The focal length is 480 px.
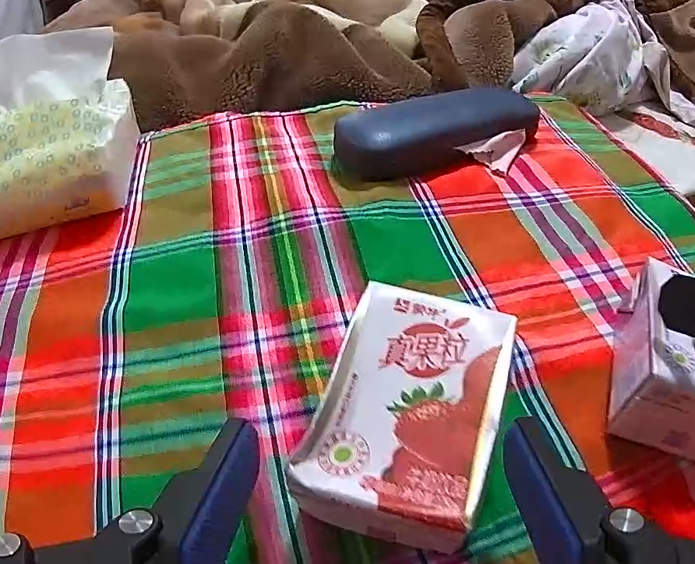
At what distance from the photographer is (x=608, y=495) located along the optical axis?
13.7cm

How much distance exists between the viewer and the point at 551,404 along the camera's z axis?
164 millimetres

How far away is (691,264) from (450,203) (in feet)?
0.48

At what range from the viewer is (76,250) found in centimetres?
22.2

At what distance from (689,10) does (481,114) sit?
911mm

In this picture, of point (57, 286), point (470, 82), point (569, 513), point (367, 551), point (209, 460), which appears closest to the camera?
point (569, 513)

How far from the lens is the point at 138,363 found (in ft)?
0.57

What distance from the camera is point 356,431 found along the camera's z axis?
0.12 m

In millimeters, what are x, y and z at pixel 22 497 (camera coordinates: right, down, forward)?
(-119, 75, 131)

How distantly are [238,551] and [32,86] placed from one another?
0.27 m

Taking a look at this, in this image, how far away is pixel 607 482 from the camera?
0.461ft

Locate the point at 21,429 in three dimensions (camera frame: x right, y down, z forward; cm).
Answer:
(-13.0, 5.6, 15.0)

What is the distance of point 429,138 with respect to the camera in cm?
26.0

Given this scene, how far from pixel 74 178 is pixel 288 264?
127mm

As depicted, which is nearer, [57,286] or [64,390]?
[64,390]

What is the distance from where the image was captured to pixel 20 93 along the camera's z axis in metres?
0.22

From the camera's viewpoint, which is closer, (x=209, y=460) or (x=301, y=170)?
(x=209, y=460)

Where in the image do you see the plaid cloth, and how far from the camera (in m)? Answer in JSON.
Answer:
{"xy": [79, 347], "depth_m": 0.179}
